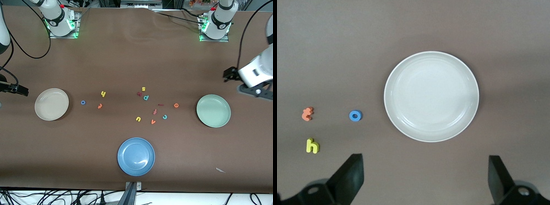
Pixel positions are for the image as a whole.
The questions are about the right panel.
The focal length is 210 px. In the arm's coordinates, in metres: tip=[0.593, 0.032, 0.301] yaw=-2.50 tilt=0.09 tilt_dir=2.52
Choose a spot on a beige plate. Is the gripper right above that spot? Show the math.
Beige plate: pixel (431, 96)
Going straight down, the gripper lands at: (431, 82)
Gap right in the picture: about -0.001 m
Gap up in the picture: about -0.029 m
Picture right, in the arm's axes = (cos(yaw), sin(yaw)) = (cos(-2.50), sin(-2.50)) = (-0.801, -0.598)
Picture up, in the arm's axes = (-sin(yaw), cos(yaw)) = (0.598, -0.801)
Move = gap right * picture right + gap up * picture up = -0.001 * (-0.801, -0.598) + (-0.029) * (0.598, -0.801) = (-0.017, 0.024) m
Goal = tip + move = (0.593, 0.032) + (-0.017, 0.024) = (0.576, 0.056) m
Distance to move = sqrt((-0.017)^2 + 0.024^2) = 0.029 m
Lined up (within 0.02 m)? 0.029 >= 0.02, so no
